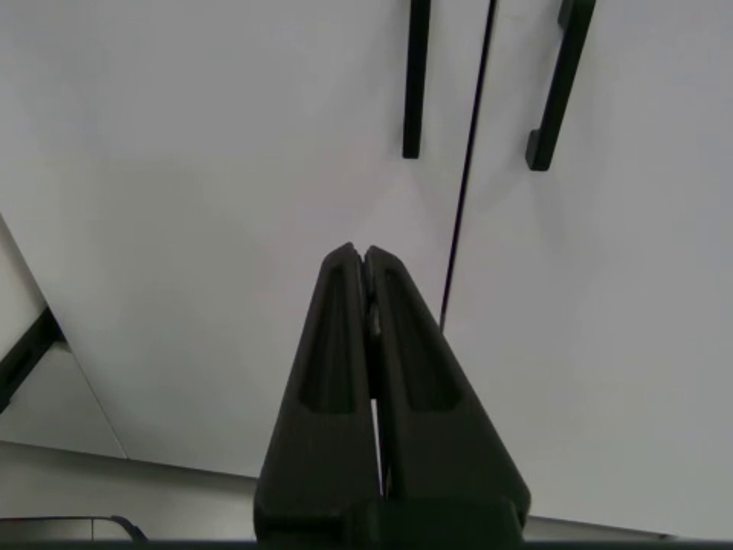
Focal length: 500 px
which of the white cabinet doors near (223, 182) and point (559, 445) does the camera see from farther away Point (559, 445)
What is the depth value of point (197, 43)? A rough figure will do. 30 cm
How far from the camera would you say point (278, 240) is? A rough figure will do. 39 cm
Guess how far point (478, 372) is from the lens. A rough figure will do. 46 cm
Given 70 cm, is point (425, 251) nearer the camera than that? Yes
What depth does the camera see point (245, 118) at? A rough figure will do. 33 cm
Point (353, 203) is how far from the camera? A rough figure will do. 36 cm
